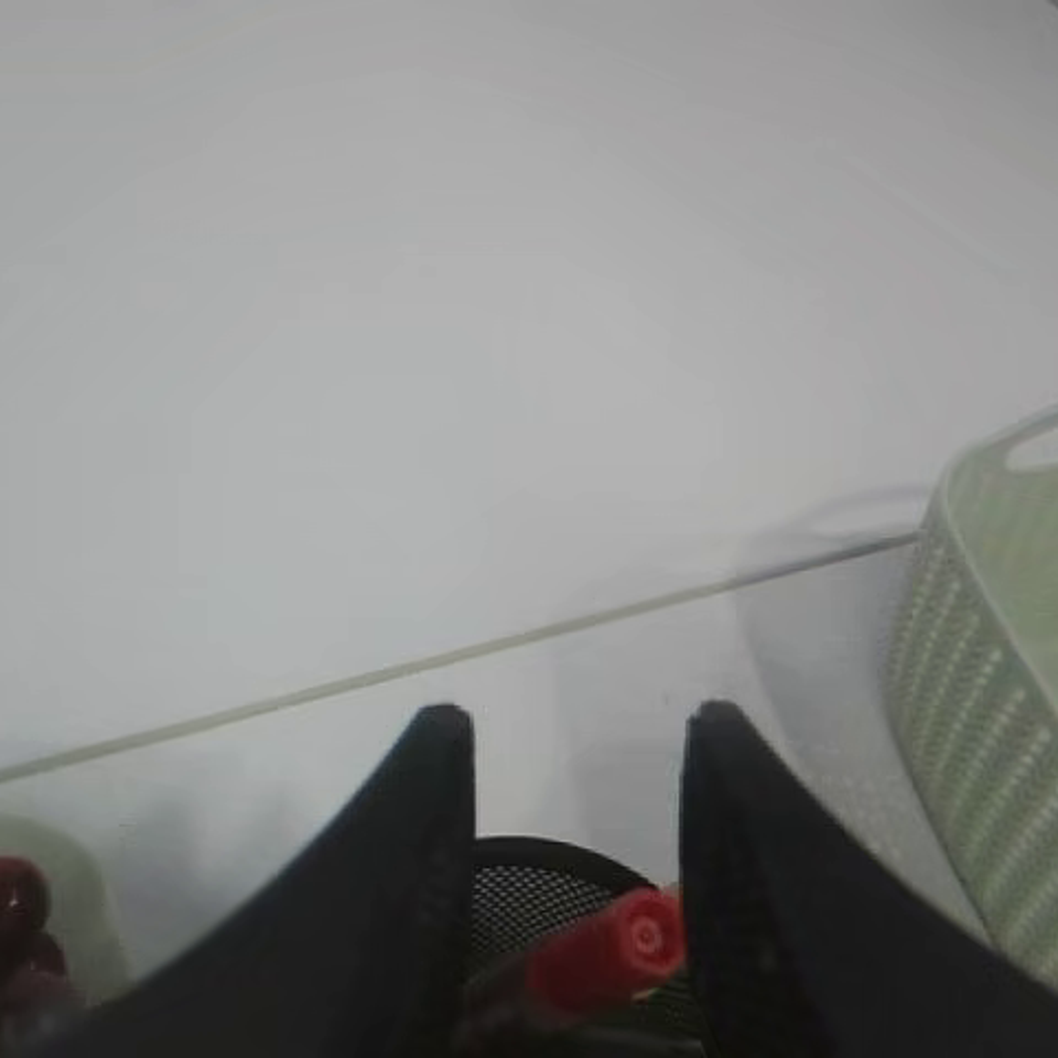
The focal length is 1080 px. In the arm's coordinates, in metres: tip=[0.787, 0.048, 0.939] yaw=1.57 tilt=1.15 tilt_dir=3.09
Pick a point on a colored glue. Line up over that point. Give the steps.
Colored glue: at (605, 955)
Spot straight below the gripper: (520, 1021)
Gap right in the image ~ 0.011 m
Gap up in the image ~ 0.002 m
Image right, in the arm's axes = (cos(yaw), sin(yaw)) = (cos(1.57), sin(1.57)) = (0.001, 1.000)
Image up, in the arm's axes = (-sin(yaw), cos(yaw)) = (-1.000, 0.001)
Move = gap right * image right + gap up * image up = 0.011 * (0.001, 1.000) + 0.002 * (-1.000, 0.001) = (-0.002, 0.011) m
New position = tip + move = (0.787, 0.048) + (-0.002, 0.011) = (0.785, 0.059) m
Distance to move = sqrt((-0.002)**2 + 0.011**2) = 0.011 m
Lined up before moving (within 0.02 m)? 0.011 < 0.02, so yes
